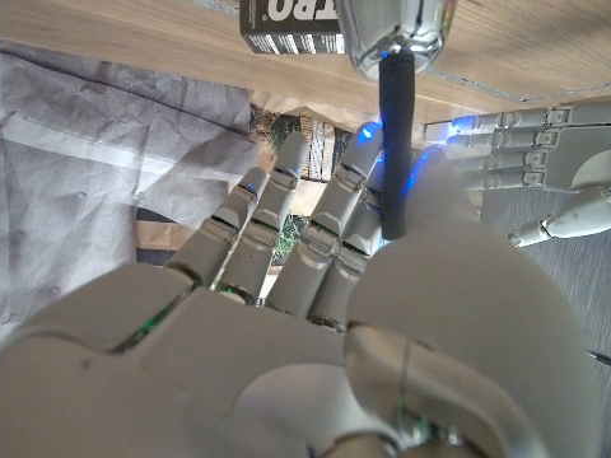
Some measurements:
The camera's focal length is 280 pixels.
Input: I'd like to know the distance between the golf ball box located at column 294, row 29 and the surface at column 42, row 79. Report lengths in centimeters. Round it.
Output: 44 cm.
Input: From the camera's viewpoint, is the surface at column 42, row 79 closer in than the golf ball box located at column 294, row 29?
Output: No.
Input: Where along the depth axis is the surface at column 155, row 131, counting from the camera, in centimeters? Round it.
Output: 52 cm.
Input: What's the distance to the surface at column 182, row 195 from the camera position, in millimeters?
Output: 555 mm.
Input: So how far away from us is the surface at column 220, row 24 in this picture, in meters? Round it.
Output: 0.33 m.
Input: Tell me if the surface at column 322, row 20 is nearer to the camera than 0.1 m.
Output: No.
